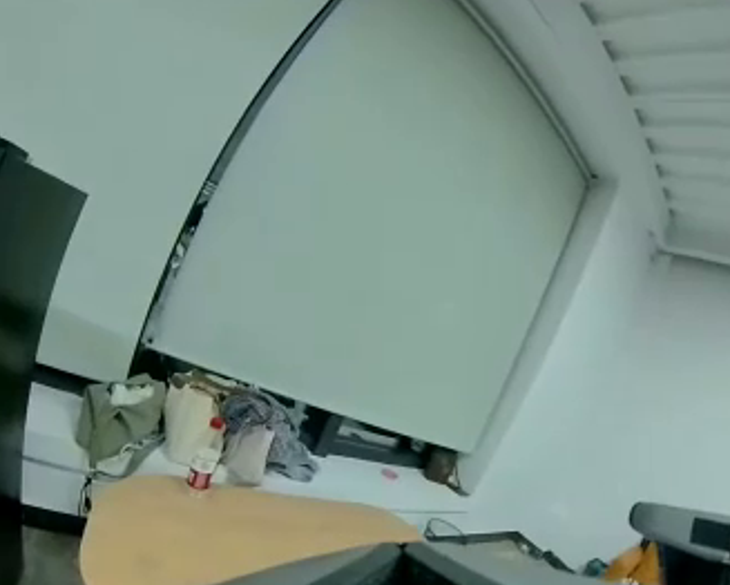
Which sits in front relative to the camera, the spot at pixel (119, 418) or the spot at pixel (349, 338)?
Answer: Comparing how far the spot at pixel (119, 418) and the spot at pixel (349, 338) are from the camera, the nearer is the spot at pixel (119, 418).
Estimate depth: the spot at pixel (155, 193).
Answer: The camera sees the spot at pixel (155, 193) at a depth of 3.1 ft.
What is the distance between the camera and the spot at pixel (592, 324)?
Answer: The estimated depth of the spot at pixel (592, 324) from the camera is 5.8 ft.
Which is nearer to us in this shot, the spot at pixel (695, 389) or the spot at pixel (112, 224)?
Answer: Between the spot at pixel (112, 224) and the spot at pixel (695, 389), the nearer to the camera turns out to be the spot at pixel (112, 224).
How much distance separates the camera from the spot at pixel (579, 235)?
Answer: The z-distance from the camera to the spot at pixel (579, 235) is 5.7 ft.
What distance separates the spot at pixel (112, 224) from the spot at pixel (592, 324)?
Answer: The straight-line distance between the spot at pixel (112, 224) and the spot at pixel (592, 324) is 7.6 ft.
